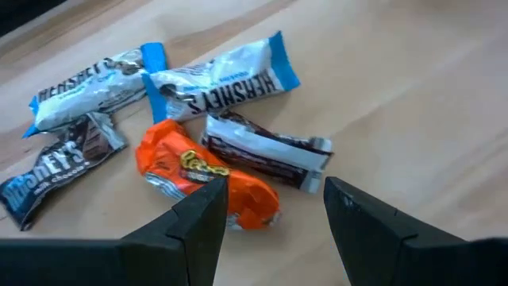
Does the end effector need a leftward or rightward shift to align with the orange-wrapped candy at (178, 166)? left
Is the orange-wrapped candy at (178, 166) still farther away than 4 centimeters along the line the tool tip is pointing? no
